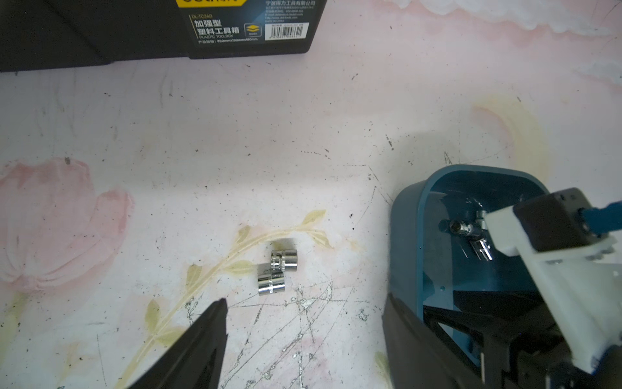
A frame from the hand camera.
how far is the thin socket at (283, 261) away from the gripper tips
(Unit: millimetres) 117 mm
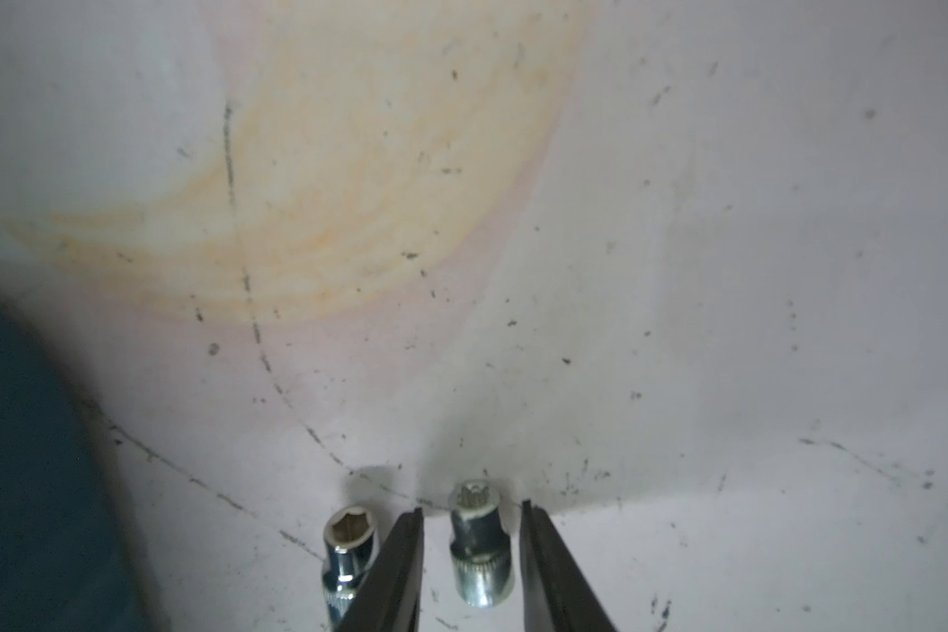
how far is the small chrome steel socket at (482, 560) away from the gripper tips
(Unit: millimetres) 7 mm
